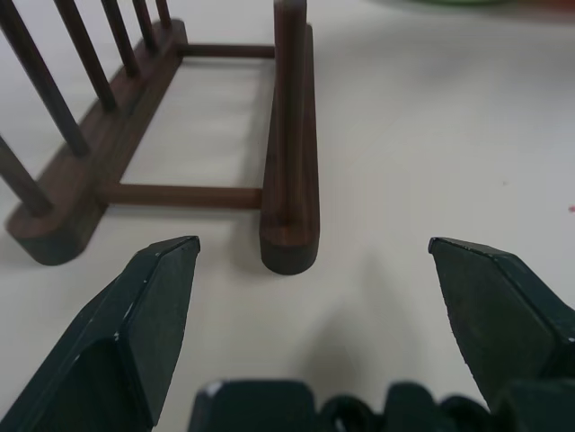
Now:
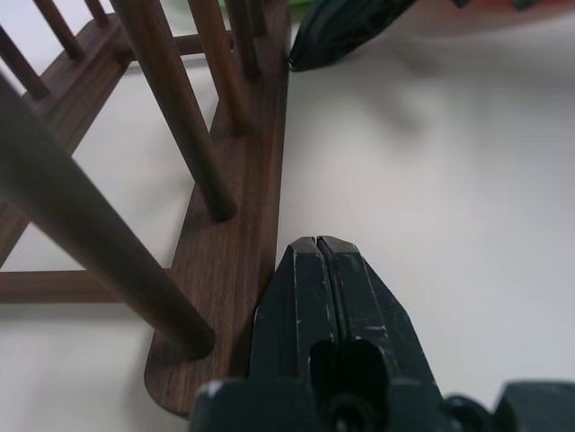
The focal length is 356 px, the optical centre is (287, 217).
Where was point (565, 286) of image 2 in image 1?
out of view
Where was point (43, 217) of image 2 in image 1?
on the gripper
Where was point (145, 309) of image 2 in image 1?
on the gripper
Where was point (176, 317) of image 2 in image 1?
on the gripper
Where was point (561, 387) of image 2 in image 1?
on the gripper
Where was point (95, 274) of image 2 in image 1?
on the gripper
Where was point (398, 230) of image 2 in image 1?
[550, 134]
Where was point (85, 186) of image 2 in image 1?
on the gripper
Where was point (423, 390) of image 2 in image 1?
on the gripper
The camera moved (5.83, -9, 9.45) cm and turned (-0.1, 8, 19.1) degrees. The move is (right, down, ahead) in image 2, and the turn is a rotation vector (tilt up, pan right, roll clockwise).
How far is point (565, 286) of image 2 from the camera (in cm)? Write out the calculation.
Same point in image 1: out of view, so can't triangulate
Estimated depth ≈ 9.5 cm
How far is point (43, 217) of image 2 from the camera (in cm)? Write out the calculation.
Same point in image 1: it moves with the camera, so can't triangulate
Estimated depth ≈ 3.8 cm
